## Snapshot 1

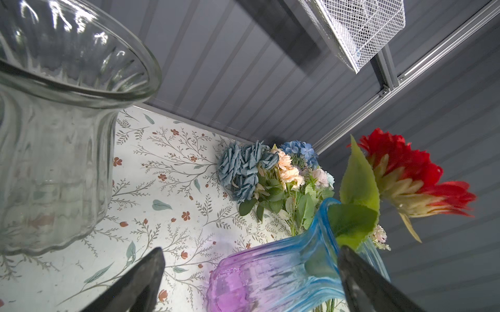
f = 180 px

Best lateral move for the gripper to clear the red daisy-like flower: left.
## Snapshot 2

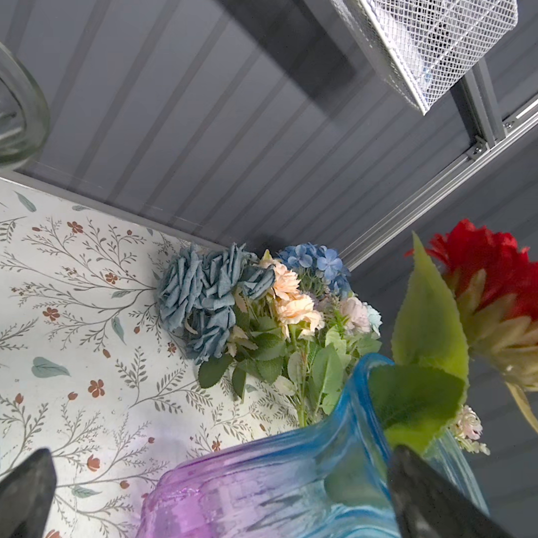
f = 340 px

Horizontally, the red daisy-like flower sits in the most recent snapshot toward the right.
